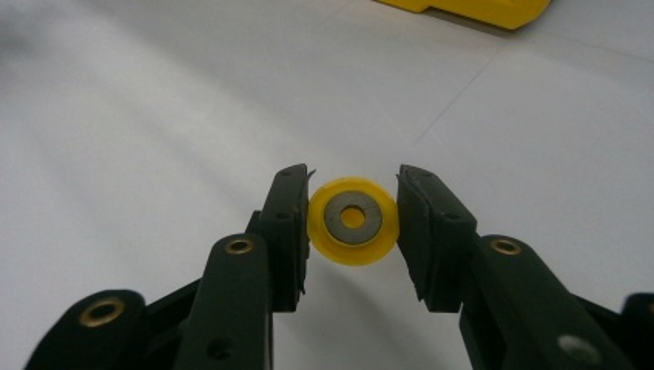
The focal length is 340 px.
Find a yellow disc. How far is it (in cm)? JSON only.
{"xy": [350, 202], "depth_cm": 9.1}
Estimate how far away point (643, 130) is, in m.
0.165
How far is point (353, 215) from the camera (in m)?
0.093
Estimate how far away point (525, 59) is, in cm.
20.5
